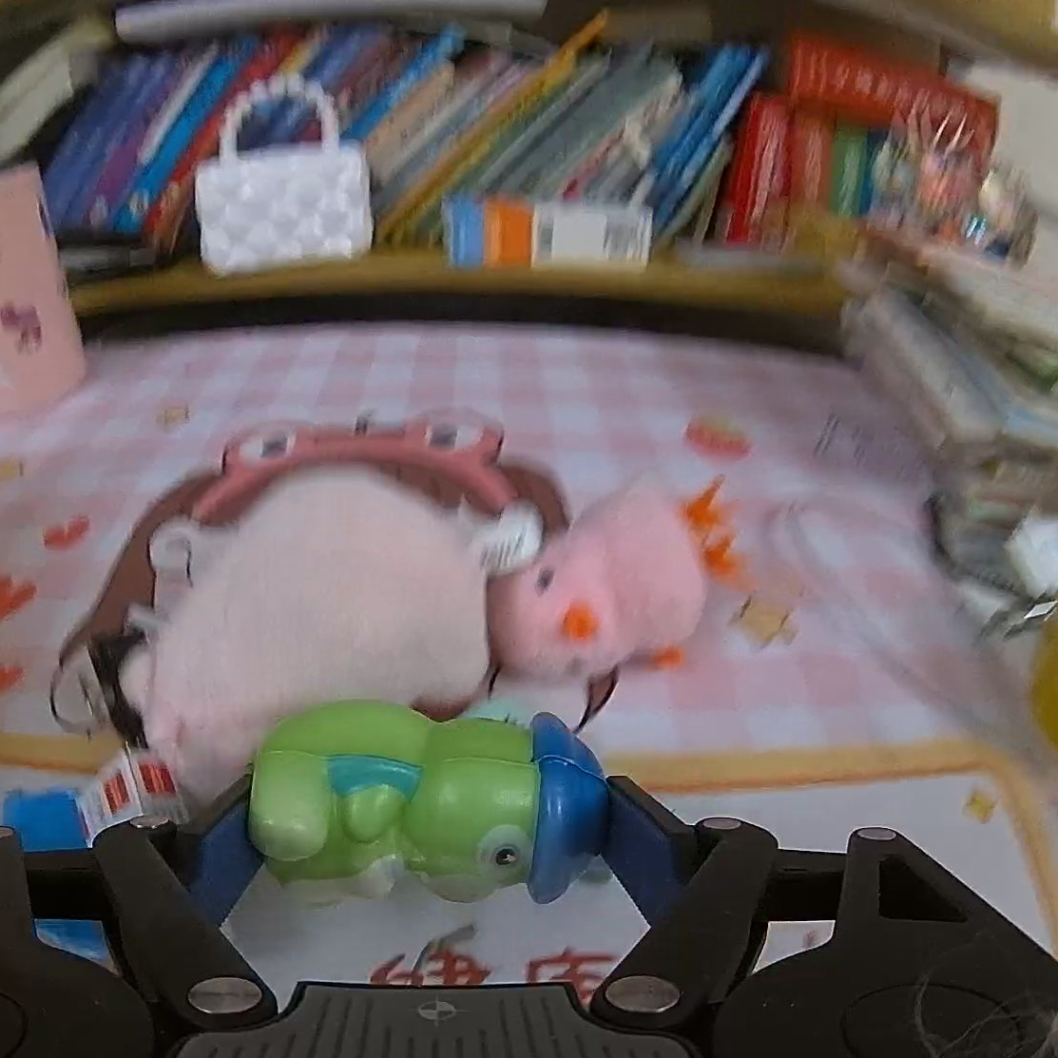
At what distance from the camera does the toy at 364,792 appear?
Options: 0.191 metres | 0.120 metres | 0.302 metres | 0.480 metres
0.120 metres

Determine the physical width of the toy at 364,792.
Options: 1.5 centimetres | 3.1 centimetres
3.1 centimetres

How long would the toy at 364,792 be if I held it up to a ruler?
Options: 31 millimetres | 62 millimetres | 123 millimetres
62 millimetres

